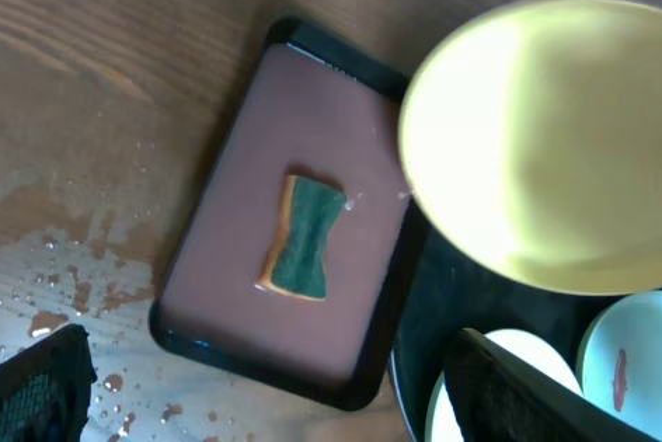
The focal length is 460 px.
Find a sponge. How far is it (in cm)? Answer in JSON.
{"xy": [312, 202], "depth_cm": 36.8}
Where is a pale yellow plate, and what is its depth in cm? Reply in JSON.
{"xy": [557, 117], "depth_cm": 28.1}
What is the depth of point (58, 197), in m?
0.335
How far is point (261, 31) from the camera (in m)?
0.394
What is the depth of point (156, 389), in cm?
34.2
